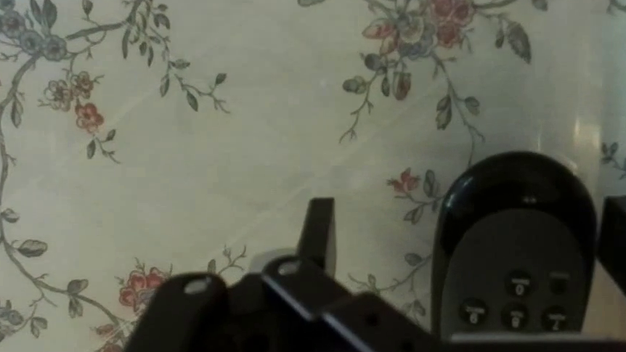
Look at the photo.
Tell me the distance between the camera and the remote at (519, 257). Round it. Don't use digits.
fifteen centimetres
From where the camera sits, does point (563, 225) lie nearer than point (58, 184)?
yes
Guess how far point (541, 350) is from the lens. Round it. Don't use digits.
nine centimetres
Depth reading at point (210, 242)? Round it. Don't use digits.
twenty centimetres
